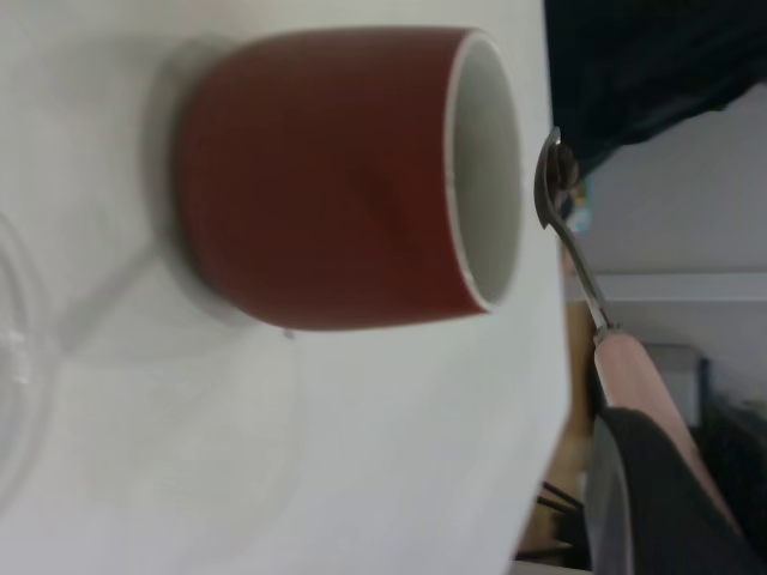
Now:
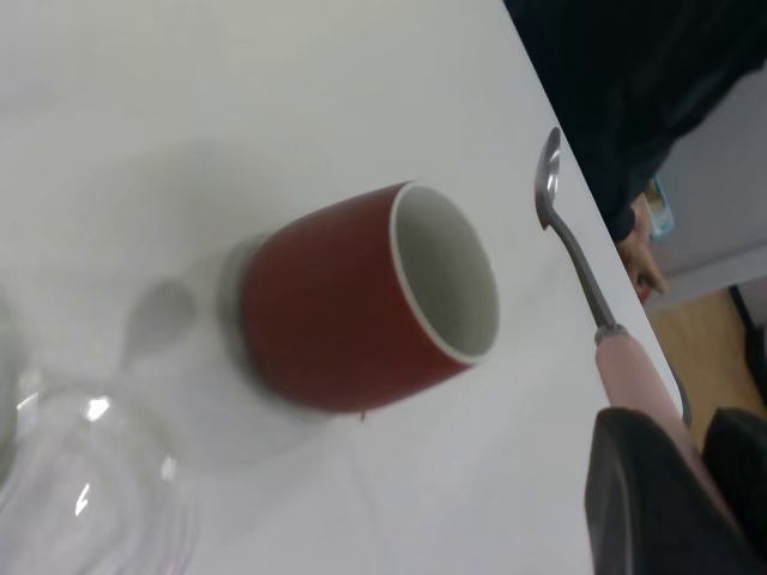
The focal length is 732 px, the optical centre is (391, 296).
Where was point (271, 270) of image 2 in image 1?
[237, 93]
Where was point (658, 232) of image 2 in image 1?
[574, 228]
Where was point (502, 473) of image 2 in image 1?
[404, 436]
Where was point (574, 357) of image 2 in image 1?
[498, 328]
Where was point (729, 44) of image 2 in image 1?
[720, 64]
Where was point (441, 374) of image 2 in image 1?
[442, 310]
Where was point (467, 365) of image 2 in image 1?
[478, 310]
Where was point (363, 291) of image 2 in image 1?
[377, 162]
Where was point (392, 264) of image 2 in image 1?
[439, 134]
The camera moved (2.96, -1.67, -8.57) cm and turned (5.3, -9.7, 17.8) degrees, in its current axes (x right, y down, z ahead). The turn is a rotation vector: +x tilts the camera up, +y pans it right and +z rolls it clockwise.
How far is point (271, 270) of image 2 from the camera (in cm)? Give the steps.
In image 1: (237, 93)
Lens distortion: small
Corrected for the turn = (237, 93) rotated by (-5.3, 9.7, -17.8) degrees = (321, 203)
Disparity in y = 203 - 270 = -67 px
Pixels from centre = 203 - 296 = -93 px
Depth = (focal length * move down - pixels from centre * move ahead) / disparity = (732 * (-1.67) - (-93) * (-8.57)) / (-67) = (-1222.44 - 797.01) / (-67) = -2019.45 / (-67) = 30.1 cm
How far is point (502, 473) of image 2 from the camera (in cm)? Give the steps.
In image 1: (404, 436)
Lens distortion: small
Corrected for the turn = (404, 436) rotated by (-5.3, 9.7, -17.8) degrees = (585, 480)
Disparity in x = 585 - 502 = 83 px
Pixels from centre = 585 - 391 = 194 px
Depth = (focal length * move right - pixels from centre * move ahead) / disparity = (732 * 2.96 - 194 * (-8.57)) / 83 = (2166.72 - (-1662.58)) / 83 = 3829.3 / 83 = 46.1 cm
